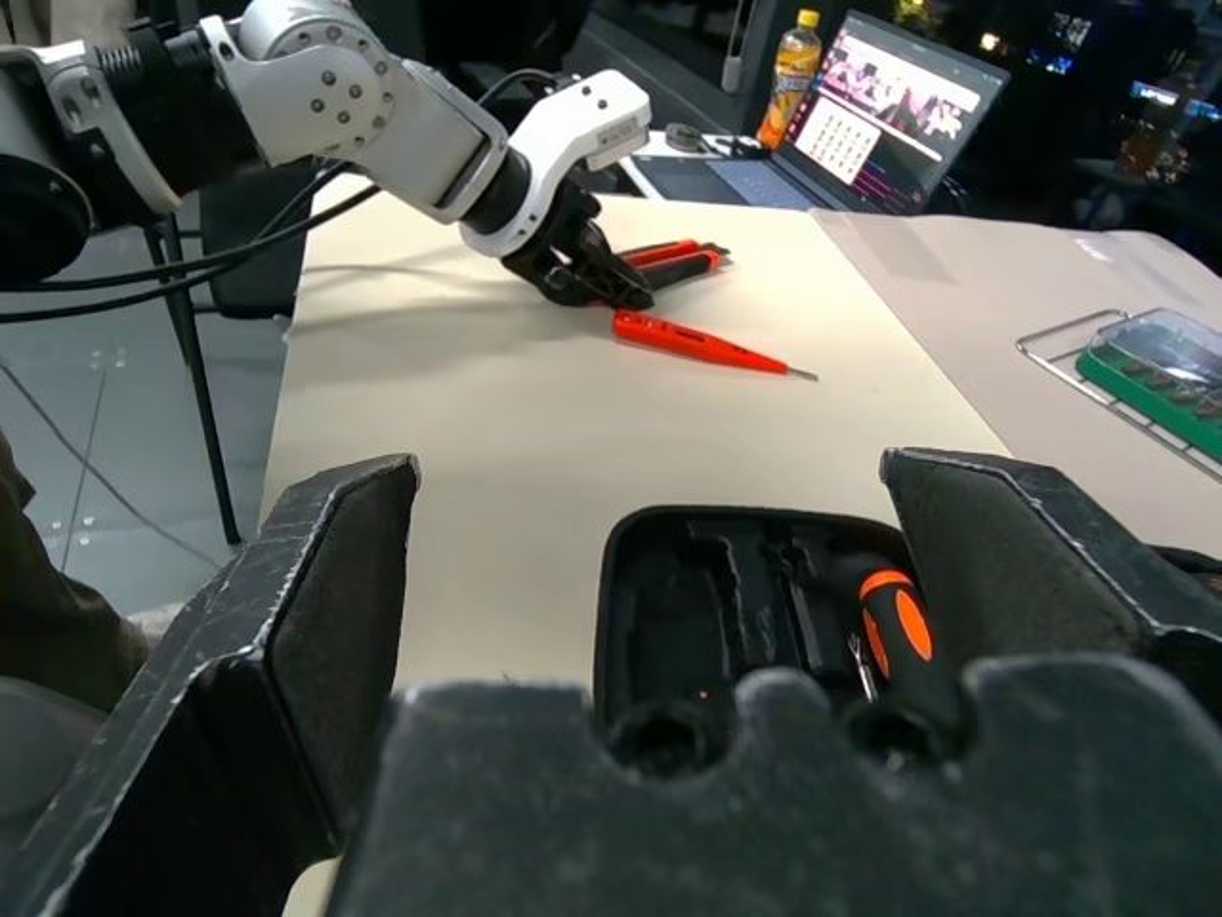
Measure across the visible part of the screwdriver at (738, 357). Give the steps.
True size ≈ 12.6 cm
Edge pixels: (613, 321), (817, 380)
Size in the image = √((817 - 613)² + (380 - 321)²) = 212 px
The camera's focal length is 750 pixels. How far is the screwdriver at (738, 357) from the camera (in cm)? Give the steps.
Distance = focal length · true size / size in the image = 750 · 12.6 / 212 = 44.6 cm
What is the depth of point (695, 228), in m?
0.58
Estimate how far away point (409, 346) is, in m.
0.40
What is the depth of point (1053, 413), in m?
0.46
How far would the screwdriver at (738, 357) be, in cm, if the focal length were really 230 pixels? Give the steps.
Distance = focal length · true size / size in the image = 230 · 12.6 / 212 = 13.7 cm
